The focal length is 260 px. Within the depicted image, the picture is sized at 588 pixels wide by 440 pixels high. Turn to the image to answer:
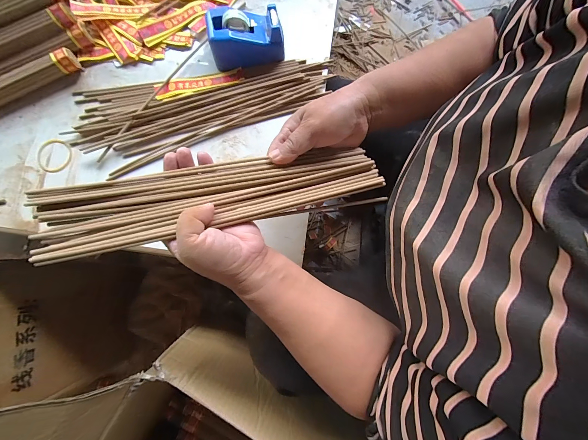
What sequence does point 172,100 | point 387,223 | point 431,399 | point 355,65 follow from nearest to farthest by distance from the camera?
point 431,399
point 387,223
point 172,100
point 355,65

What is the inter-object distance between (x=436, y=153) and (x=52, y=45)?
19.57 inches

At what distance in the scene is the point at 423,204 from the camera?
8.71 inches

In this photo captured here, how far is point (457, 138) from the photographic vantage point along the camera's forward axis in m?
0.206

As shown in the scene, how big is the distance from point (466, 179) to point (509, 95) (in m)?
0.060

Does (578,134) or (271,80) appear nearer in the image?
(578,134)

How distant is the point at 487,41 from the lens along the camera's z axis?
26.2 cm

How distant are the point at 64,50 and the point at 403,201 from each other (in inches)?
18.50

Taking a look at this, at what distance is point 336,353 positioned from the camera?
24.4cm

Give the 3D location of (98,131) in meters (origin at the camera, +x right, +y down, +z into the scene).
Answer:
(-0.266, -0.120, 0.354)

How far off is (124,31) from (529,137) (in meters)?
0.496

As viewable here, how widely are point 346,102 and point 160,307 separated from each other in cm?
64.2

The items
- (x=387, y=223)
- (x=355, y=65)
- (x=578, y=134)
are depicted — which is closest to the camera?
(x=578, y=134)

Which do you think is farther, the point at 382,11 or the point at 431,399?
the point at 382,11

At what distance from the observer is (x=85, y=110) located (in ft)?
1.190

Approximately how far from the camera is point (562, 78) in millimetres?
147

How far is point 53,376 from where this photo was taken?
1.629 ft

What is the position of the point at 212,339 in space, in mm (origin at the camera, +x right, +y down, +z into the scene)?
(-128, 187, 409)

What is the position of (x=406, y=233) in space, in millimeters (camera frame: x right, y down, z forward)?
(94, 11, 217)

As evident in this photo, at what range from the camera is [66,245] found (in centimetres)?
22.3

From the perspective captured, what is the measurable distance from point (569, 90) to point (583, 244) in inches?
3.43

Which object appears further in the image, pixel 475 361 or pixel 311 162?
pixel 311 162

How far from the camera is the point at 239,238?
0.242 metres
